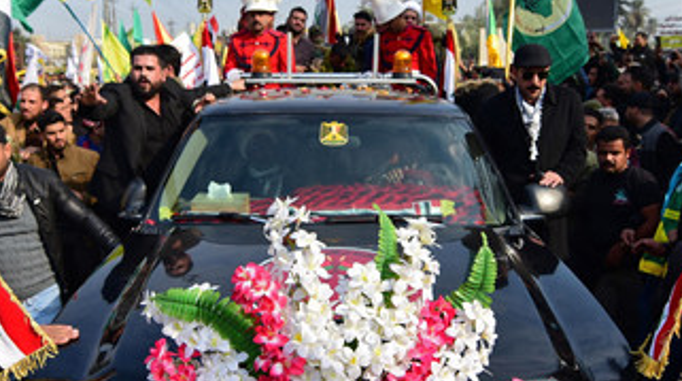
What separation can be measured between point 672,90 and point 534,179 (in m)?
5.91

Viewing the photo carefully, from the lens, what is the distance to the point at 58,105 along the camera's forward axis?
6621 millimetres

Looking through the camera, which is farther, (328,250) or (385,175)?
(385,175)

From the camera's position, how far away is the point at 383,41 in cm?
767

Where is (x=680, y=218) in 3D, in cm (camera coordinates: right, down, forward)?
(189, 15, 408)

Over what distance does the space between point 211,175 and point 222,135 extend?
27 centimetres

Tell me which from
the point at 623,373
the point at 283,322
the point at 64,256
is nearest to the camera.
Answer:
the point at 283,322

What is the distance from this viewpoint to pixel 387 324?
1.69 meters

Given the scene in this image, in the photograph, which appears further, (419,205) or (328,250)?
(419,205)

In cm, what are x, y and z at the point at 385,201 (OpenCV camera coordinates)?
(20, 5, 338)

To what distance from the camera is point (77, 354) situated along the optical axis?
98.2 inches

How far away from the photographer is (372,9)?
7664 mm

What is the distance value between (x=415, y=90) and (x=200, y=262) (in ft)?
8.75

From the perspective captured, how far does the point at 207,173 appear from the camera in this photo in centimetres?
364

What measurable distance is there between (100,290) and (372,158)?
1420 millimetres

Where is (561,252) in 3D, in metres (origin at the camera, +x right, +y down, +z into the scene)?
(1.48, 0.41, 4.92)

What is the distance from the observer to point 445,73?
25.9ft

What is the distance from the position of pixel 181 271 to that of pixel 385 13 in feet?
16.6

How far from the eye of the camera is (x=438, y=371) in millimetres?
1725

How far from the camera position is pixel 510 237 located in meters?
3.34

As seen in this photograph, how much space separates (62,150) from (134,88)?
72cm

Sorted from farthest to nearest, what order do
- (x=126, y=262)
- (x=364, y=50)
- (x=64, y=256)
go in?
(x=364, y=50), (x=64, y=256), (x=126, y=262)

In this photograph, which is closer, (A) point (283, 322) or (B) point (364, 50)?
(A) point (283, 322)
